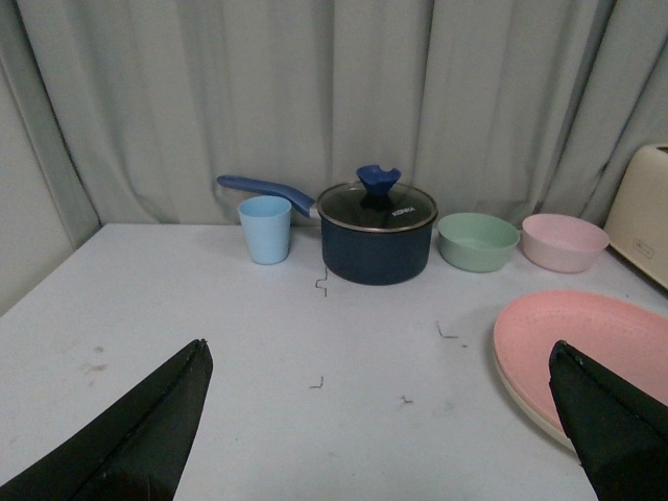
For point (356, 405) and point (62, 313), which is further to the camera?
point (62, 313)

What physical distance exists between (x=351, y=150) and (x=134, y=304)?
1.215ft

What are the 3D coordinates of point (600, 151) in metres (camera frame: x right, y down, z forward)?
(0.401, -0.157, 0.620)

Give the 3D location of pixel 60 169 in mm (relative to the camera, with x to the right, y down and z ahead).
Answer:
(-408, -130, 615)

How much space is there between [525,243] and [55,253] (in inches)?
28.20

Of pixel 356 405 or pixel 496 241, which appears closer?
pixel 356 405

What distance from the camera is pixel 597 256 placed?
0.586 meters

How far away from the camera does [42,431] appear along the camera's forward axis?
0.379 m

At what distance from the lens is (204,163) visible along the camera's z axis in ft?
2.086

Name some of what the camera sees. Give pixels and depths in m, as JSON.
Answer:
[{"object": "pink plate", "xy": [590, 346], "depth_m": 0.459}]

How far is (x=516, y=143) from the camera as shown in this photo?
62.5cm

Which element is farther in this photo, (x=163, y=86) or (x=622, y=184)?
(x=622, y=184)

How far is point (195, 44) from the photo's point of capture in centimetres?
54.4

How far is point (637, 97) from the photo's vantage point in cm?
57.4

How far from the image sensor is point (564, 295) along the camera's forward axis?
1.606 ft

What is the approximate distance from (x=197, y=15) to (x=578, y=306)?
592mm

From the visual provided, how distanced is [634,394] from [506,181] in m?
0.638

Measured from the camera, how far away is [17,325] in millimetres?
507
